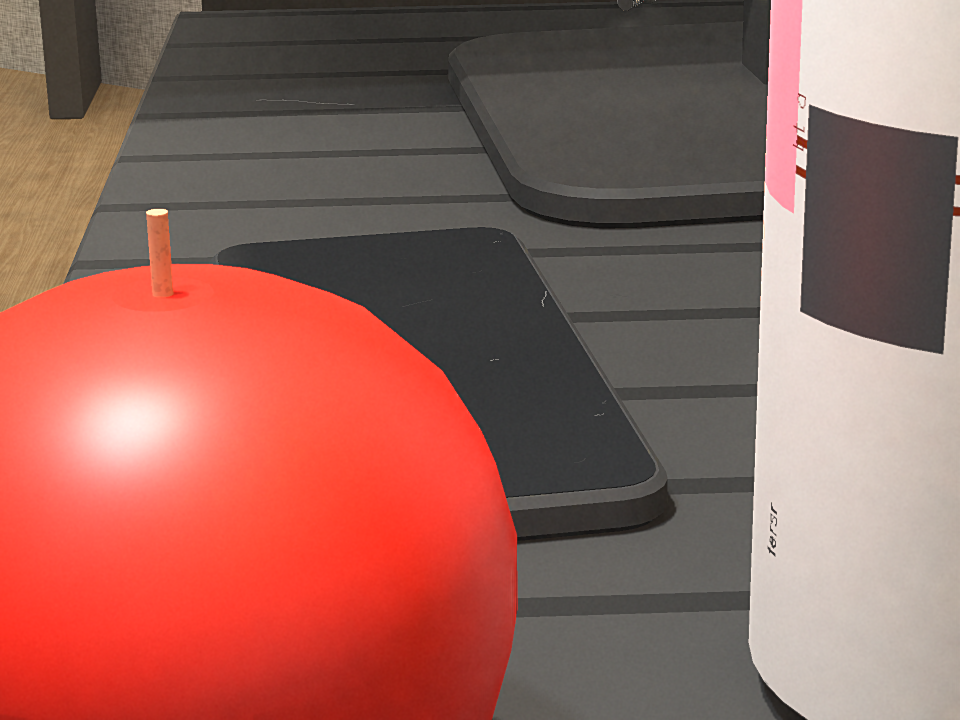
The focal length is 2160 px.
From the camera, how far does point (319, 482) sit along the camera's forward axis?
0.780ft

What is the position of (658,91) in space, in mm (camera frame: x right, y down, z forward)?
(50, -75, 602)

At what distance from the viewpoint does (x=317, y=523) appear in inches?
9.28

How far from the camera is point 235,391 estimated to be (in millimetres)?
241

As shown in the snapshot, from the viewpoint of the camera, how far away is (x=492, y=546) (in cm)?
25.7

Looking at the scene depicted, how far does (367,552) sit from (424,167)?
341mm

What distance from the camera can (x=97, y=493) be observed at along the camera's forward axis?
23.3 cm

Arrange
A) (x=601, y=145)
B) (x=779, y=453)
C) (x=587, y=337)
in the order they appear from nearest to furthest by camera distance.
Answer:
(x=779, y=453) → (x=587, y=337) → (x=601, y=145)

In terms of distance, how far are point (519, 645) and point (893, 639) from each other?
0.224ft

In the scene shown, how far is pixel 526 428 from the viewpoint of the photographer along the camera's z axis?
0.390 metres

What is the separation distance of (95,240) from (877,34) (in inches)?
11.62

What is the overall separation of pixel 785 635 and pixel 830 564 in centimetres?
1.7

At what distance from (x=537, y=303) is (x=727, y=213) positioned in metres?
0.089

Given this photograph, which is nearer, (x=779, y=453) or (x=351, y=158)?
(x=779, y=453)

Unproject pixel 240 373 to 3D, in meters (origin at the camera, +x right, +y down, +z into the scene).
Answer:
(-0.027, 0.002, 0.243)

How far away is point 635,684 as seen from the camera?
322mm

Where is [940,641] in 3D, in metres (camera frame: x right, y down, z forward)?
(0.060, 0.037, 0.282)

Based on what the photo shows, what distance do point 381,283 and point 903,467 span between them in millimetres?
204

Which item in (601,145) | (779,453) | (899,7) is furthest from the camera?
(601,145)

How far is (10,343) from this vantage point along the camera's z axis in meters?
0.251

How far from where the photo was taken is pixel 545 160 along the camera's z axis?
1.775 ft

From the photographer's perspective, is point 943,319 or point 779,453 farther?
point 779,453
